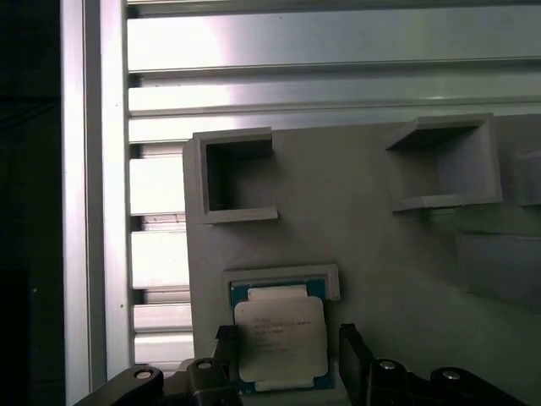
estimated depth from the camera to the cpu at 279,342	16 cm
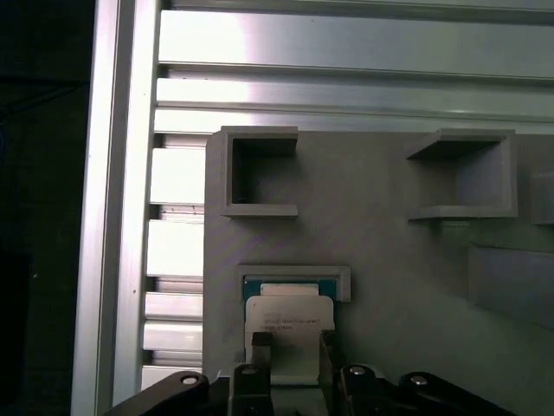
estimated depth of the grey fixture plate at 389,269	18 cm
